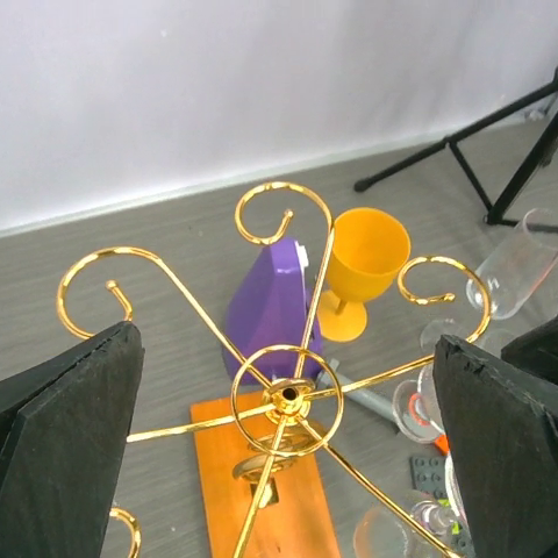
how far r the fingers from the yellow goblet
A. 258 mm B. 415 mm C. 100 mm D. 161 mm
Answer: B
